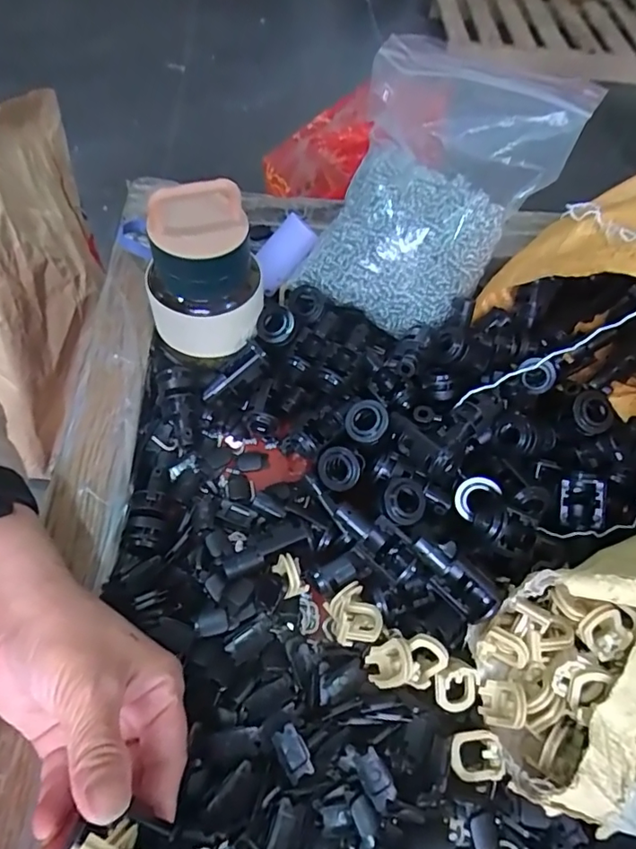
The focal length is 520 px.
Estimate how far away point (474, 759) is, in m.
0.256
